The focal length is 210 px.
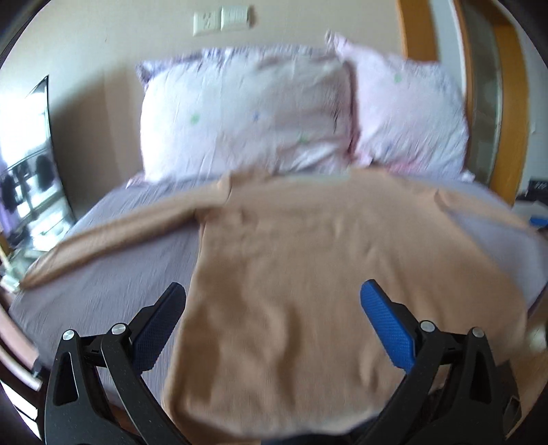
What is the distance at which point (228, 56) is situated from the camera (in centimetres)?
37.9

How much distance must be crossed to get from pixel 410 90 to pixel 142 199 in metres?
0.715

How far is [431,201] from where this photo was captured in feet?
1.036

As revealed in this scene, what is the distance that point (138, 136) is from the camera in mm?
546

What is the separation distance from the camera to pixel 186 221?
288mm

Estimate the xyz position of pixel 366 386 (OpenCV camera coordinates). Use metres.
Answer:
(0.066, 0.116, 0.106)

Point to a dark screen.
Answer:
(31,171)

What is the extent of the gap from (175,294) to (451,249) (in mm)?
324

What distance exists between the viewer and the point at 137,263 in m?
0.228

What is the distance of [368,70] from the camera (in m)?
0.412

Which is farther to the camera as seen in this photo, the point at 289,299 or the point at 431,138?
the point at 431,138

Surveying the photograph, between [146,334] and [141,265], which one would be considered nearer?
[146,334]

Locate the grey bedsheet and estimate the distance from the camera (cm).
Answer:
[103, 274], 20.7 cm

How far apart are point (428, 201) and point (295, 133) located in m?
0.308

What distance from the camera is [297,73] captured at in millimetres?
389

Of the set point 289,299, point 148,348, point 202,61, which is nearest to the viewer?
point 148,348

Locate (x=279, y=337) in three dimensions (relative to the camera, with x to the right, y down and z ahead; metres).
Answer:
(0.005, 0.090, 0.151)

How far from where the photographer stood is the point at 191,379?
0.115 metres

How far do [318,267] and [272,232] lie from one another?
0.264ft
